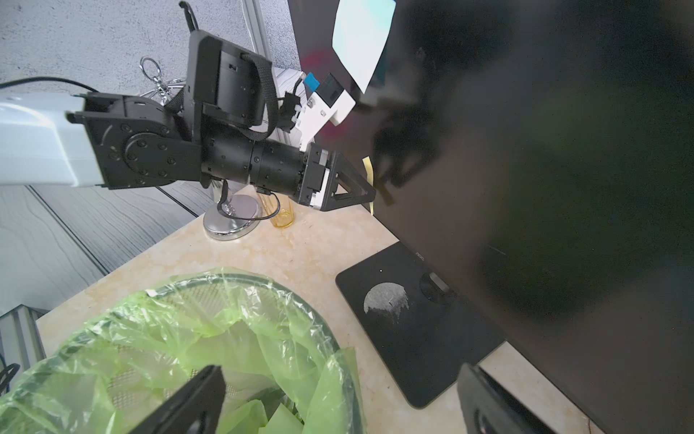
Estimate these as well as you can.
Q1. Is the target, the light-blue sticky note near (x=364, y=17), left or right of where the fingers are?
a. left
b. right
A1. b.

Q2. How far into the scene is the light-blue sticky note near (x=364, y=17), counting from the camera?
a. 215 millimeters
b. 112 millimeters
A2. a.

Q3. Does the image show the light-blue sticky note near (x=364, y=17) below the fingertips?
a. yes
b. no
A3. b.

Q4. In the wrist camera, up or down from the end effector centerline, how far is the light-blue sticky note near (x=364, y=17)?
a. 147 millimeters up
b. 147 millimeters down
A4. a.

